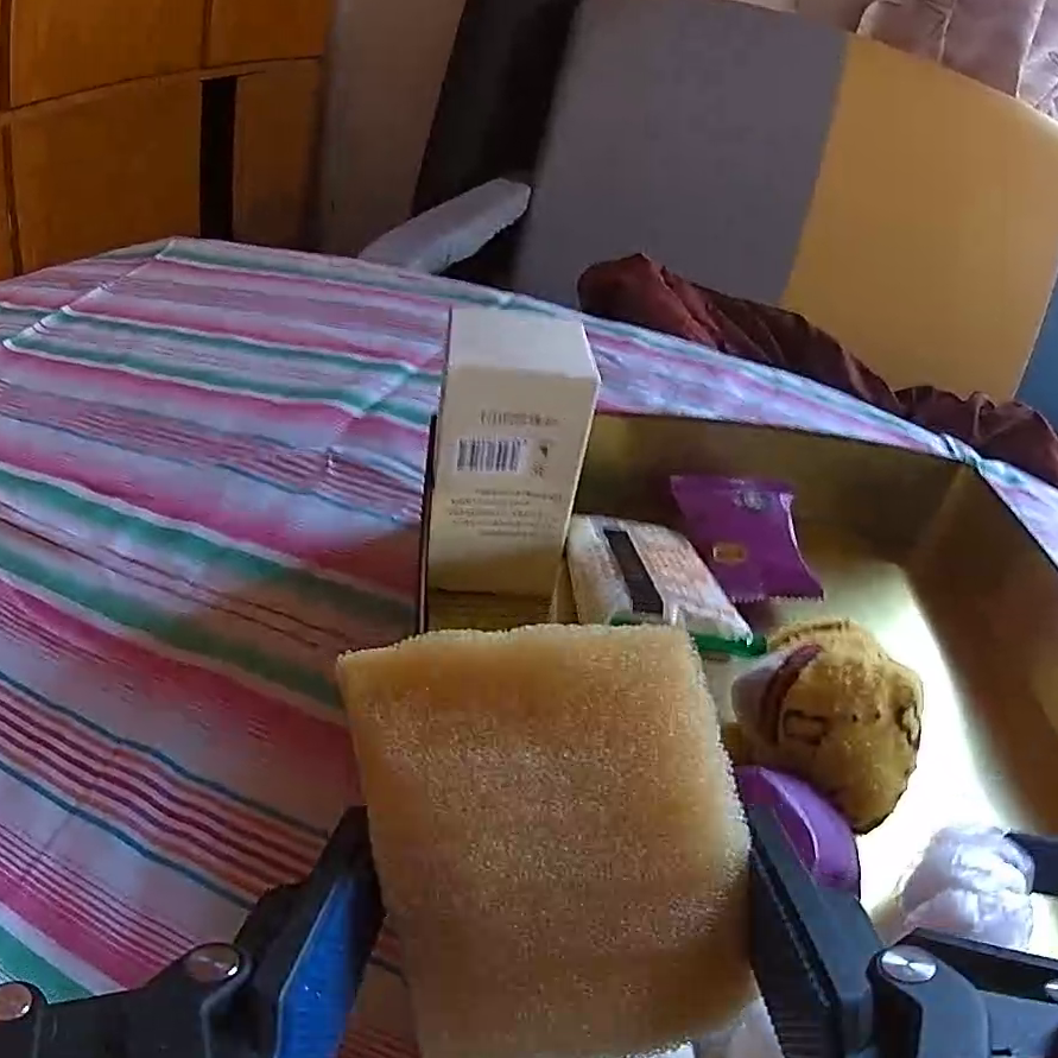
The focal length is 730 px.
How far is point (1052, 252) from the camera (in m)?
0.755
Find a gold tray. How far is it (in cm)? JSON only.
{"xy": [988, 558], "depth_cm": 32.0}
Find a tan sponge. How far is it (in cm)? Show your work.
Pixel: (550, 843)
Edges: (379, 876), (740, 803)
Span in the image = sqrt((740 - 379)^2 + (876 - 803)^2) = 368 px
Actual span: about 5.4 cm
Depth = focal length * actual span / span in the image = 730 * 5.4 / 368 = 10.7 cm
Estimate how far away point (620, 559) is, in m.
0.252
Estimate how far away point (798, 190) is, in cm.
81.3
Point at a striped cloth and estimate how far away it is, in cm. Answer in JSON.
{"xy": [75, 511], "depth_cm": 28.6}
